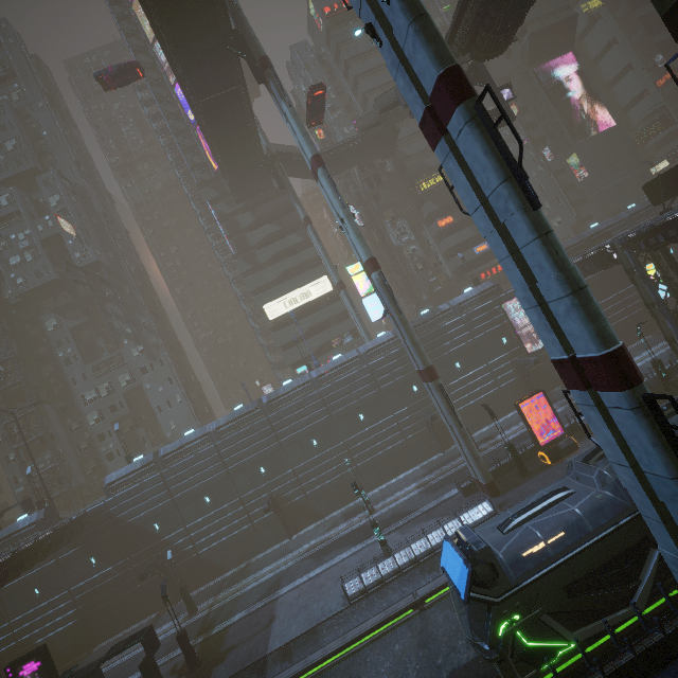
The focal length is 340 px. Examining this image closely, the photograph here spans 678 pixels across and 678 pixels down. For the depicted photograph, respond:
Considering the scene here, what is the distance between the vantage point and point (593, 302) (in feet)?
29.8

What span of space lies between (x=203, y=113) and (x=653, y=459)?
41336 millimetres

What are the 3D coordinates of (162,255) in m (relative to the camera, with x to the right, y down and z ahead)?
(-39.80, -18.77, 76.50)

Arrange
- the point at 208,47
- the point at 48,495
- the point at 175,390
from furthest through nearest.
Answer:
the point at 175,390 > the point at 48,495 > the point at 208,47

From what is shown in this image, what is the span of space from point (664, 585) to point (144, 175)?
98.1m

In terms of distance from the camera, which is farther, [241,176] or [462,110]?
[241,176]

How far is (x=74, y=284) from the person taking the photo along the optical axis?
50.1 metres

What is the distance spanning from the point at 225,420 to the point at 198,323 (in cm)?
4511

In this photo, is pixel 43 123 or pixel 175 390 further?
pixel 43 123

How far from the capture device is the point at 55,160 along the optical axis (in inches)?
2055

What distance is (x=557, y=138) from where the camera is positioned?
2195 inches

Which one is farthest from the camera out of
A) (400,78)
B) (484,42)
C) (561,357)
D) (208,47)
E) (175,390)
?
(175,390)

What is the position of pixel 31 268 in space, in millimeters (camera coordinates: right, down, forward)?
(-42752, -9787, 47094)

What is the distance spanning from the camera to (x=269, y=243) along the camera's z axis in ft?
168

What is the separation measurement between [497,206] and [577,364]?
532cm

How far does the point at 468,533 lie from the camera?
45.2 ft

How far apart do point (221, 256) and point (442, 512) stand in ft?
160

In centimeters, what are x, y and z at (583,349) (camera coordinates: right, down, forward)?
(684, 28, 950)

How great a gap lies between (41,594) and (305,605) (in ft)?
96.0

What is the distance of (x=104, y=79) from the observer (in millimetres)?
32938

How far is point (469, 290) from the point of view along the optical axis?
39.6 m

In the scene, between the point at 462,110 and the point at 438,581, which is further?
the point at 438,581

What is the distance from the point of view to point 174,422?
48750mm
